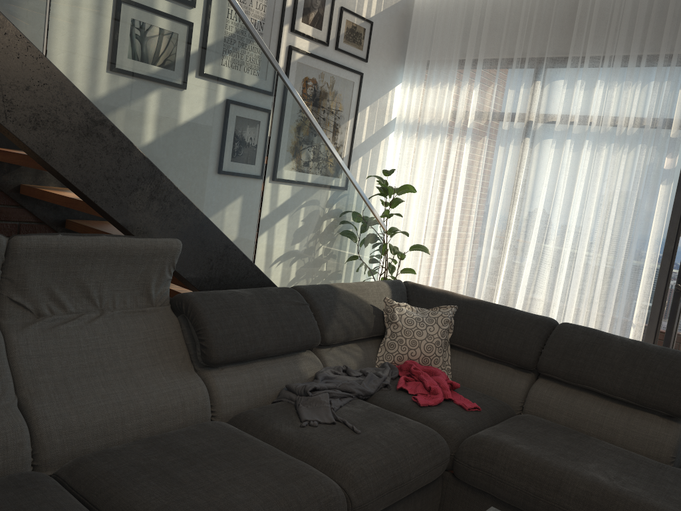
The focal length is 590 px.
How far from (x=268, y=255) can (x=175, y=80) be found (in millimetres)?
953

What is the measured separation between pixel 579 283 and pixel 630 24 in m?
1.86

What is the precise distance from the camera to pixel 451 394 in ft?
8.82

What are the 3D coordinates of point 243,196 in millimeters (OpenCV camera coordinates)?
(-454, -274, 2746)

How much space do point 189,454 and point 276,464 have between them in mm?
266

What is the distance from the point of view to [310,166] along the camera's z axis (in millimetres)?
3048

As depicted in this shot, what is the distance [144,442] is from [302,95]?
126 inches

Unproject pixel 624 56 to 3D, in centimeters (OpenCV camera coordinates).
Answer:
(200, -140, 416)

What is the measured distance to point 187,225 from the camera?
2.49 metres

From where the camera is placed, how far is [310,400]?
2272 mm

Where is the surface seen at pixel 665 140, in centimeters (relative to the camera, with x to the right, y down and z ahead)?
(220, -78, 399)

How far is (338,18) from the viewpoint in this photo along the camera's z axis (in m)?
4.64

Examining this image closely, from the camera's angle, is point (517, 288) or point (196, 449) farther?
point (517, 288)

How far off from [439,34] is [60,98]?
12.3 ft

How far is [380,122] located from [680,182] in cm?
243

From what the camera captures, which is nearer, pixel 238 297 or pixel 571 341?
pixel 238 297

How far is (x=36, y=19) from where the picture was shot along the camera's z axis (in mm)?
1942

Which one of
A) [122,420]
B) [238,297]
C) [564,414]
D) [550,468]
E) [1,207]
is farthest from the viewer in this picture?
[1,207]

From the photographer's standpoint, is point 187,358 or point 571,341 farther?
point 571,341

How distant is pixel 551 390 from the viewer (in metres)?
2.75

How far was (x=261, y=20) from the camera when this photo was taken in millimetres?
4053

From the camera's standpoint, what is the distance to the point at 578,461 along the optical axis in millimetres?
2152

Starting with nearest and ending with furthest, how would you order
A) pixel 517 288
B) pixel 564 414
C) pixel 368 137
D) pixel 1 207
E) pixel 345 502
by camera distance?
1. pixel 345 502
2. pixel 564 414
3. pixel 1 207
4. pixel 517 288
5. pixel 368 137
